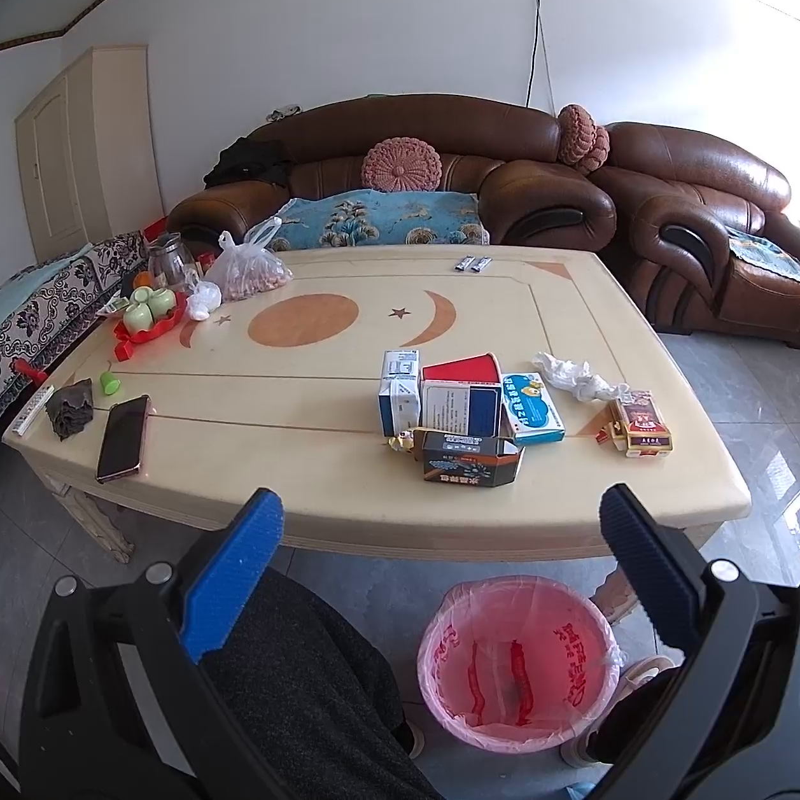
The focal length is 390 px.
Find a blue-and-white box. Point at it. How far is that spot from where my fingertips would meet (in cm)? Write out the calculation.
Where the fingertips would meet: at (443, 484), depth ≈ 13.1 cm
Blue-and-white box: at (399, 376), depth ≈ 42.3 cm
Forward = object depth - fingertip depth = 42.3 - 13.1 = 29.2 cm
Right of the fingertips ≈ -4.8 cm
Down from the fingertips ≈ -4.1 cm
Distance = sqrt(forward^2 + right^2 + down^2) = sqrt(29.2^2 + (-4.8)^2 + (-4.1)^2) = 29.9 cm
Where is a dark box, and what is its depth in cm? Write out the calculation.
Location: (452, 459)
Opposite edges: (421, 455), (519, 465)
Size in the image = sqrt((519 - 421)^2 + (465 - 455)^2) = 99 px
Physical size ≈ 9.4 cm
Depth = focal length * physical size / size in the image = 390 * 9.4 / 99 = 37.0 cm
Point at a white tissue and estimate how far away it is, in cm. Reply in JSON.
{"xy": [569, 376], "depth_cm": 51.2}
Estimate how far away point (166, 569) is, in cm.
6.3
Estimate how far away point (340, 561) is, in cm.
78.2
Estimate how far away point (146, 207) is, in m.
1.944
